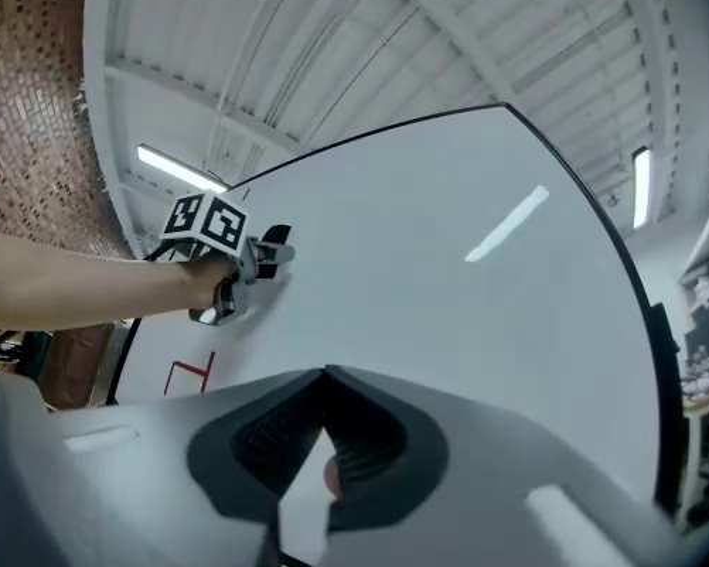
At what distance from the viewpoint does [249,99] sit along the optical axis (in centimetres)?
125.5

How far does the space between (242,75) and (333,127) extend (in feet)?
2.85

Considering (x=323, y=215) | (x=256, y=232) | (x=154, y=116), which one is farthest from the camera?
(x=154, y=116)

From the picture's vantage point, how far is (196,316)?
0.766ft

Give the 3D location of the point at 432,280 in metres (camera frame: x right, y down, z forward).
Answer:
(0.102, -0.003, 0.278)

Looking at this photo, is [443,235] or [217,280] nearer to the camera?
[217,280]

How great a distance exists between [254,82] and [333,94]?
2.156ft

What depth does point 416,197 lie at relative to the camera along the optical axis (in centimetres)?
35.3

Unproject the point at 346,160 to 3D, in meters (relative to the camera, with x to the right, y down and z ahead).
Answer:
(-0.015, -0.315, 0.493)

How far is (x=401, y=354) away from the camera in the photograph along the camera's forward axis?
9.82 inches

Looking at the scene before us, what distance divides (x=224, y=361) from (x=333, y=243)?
287mm

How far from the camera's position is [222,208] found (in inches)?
7.99

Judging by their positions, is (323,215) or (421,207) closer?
(421,207)

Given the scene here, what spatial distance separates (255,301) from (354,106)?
173.8 cm

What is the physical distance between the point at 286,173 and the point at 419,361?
0.62 meters

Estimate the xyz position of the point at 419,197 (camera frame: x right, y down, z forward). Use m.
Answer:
(0.116, -0.148, 0.351)

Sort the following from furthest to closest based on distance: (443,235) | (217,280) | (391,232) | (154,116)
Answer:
1. (154,116)
2. (391,232)
3. (443,235)
4. (217,280)

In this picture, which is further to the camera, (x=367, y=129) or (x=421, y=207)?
(x=367, y=129)

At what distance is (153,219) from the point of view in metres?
2.53

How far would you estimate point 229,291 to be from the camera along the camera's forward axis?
0.24 m

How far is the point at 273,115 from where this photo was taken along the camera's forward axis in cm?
139.4

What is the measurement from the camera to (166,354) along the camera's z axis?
392 mm

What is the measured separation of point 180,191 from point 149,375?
289.2 cm
